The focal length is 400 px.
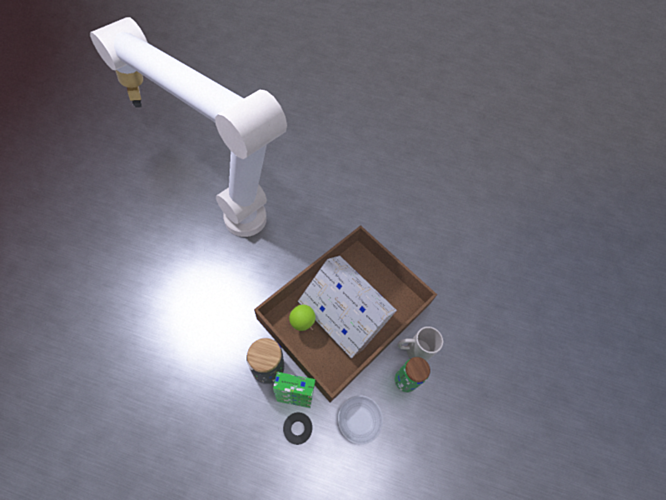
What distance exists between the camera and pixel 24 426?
944mm

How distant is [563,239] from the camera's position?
1.317m

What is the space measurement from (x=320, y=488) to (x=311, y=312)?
1.326ft

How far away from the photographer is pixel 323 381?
103.9 cm

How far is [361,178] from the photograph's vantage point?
1383 millimetres

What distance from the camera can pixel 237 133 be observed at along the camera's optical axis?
775mm

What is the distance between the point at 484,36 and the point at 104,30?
62.23 inches

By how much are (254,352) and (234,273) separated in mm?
310

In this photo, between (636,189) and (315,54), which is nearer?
(636,189)

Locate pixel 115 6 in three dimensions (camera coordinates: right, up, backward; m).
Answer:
(-0.959, 1.072, -1.765)

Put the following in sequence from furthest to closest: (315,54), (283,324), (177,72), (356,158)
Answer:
(315,54), (356,158), (283,324), (177,72)

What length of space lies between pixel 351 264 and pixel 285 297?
0.226 metres

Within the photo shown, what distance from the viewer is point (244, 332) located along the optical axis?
109.1 cm

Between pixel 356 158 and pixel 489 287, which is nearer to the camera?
pixel 489 287

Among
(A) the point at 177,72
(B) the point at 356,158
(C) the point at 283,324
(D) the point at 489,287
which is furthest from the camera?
(B) the point at 356,158

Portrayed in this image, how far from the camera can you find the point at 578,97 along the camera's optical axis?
66.19 inches

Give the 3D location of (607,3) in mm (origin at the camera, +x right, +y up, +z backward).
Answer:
(1415, 1269, -2066)

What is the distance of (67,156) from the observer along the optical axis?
1.342 m

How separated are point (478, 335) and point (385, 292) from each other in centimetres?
28.6

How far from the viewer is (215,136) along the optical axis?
4.698 ft

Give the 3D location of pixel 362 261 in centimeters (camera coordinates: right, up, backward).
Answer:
(9.0, -3.4, -122.1)

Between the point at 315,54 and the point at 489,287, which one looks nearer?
the point at 489,287

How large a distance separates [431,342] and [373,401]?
22.2 centimetres
